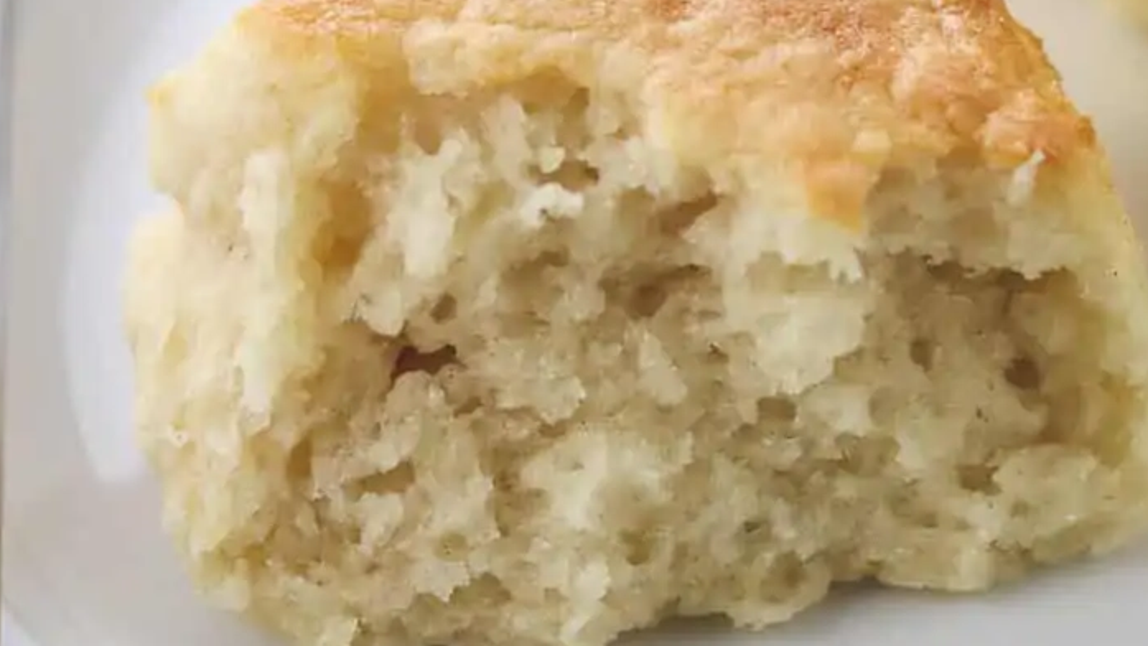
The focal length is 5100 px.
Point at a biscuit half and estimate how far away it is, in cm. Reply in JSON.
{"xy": [634, 279], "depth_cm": 29.0}
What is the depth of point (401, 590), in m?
0.28
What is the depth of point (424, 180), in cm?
28.6
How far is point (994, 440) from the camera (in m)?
0.29
